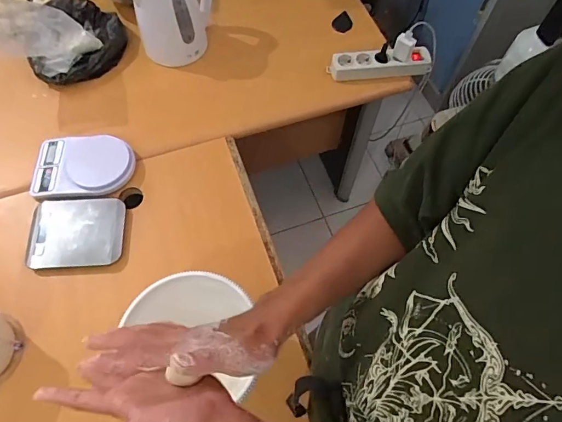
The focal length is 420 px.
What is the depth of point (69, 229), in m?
0.79
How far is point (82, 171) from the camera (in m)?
0.85
